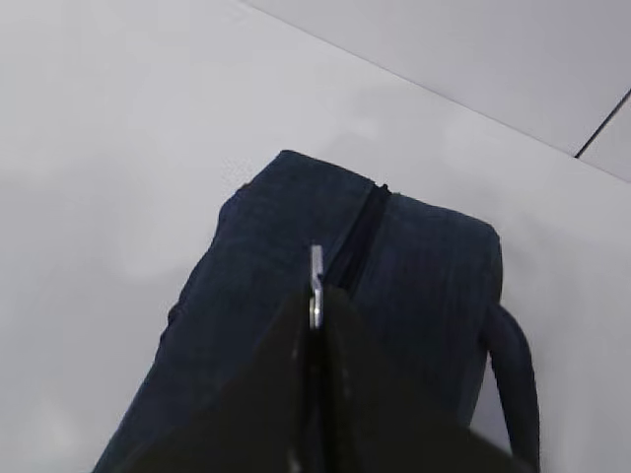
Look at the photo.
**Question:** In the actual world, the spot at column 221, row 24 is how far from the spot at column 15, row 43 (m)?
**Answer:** approximately 0.205 m

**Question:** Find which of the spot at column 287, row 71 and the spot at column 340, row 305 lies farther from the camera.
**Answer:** the spot at column 287, row 71

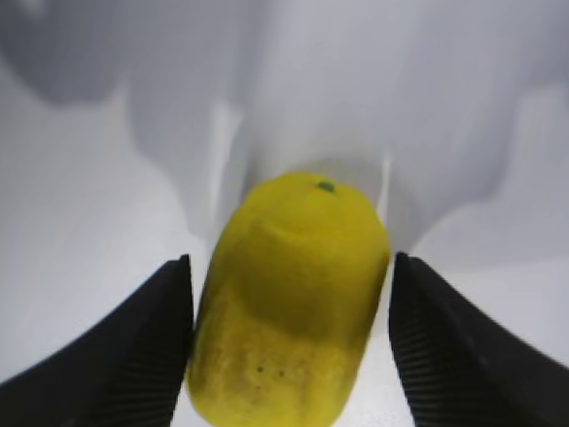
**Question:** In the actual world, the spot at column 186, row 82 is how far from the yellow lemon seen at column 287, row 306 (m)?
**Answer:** approximately 0.072 m

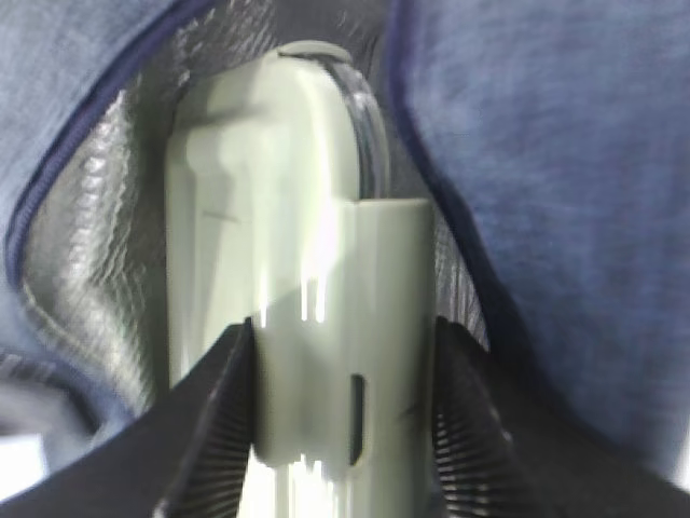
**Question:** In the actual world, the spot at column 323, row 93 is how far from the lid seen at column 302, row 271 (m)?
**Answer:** approximately 0.030 m

